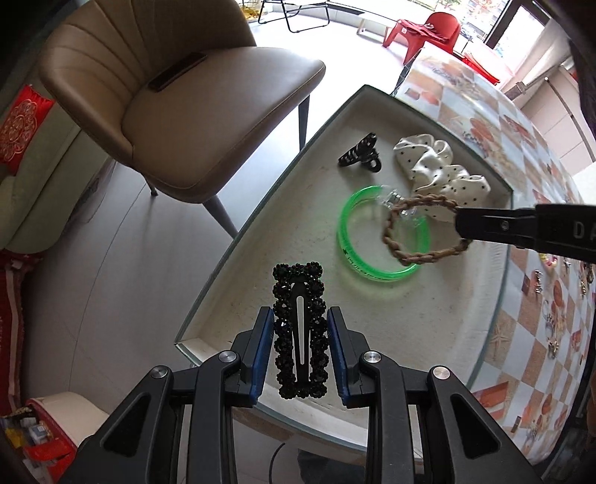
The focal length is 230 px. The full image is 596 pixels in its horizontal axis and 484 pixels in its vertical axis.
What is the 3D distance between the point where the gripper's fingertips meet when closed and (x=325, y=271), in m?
0.048

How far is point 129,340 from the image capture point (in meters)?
0.644

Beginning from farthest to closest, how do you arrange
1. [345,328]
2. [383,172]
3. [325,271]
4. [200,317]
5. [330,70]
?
[330,70]
[383,172]
[325,271]
[200,317]
[345,328]

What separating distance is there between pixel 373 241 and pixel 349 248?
1.06 inches

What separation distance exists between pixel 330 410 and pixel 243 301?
109mm

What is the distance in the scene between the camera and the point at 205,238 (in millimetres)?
744

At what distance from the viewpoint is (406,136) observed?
7.98 inches

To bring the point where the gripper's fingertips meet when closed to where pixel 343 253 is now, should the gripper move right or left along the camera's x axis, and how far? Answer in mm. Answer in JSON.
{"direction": "right", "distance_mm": 33}

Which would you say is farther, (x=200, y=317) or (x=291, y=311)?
(x=200, y=317)

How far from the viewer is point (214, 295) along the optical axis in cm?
14.6

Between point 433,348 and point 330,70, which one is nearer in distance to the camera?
point 433,348

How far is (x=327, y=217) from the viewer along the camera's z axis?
179mm

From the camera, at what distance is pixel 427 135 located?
18.1cm

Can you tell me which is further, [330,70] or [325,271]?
[330,70]

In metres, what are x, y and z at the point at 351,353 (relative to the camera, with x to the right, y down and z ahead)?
(0.020, 0.038, 0.081)

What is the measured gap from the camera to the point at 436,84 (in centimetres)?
24.9

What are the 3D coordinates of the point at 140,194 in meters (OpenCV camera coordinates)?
(-0.670, -0.248, 0.767)

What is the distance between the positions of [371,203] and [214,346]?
17.0 centimetres

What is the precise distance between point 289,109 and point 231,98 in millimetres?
121

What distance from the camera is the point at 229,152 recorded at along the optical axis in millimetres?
335

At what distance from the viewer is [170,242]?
734mm

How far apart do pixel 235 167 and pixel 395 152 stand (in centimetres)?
26.7

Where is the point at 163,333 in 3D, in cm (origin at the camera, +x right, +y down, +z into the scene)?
(-47.7, 27.5, 66.5)

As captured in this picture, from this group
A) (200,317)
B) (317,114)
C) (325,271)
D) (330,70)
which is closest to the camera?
(200,317)

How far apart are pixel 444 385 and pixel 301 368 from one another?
0.068m

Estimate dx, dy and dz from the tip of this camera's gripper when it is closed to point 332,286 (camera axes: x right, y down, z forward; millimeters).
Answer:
(23, -11, 36)

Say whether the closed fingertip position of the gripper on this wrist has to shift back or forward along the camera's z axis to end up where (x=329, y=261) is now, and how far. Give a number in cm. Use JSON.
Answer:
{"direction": "forward", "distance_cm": 4.0}
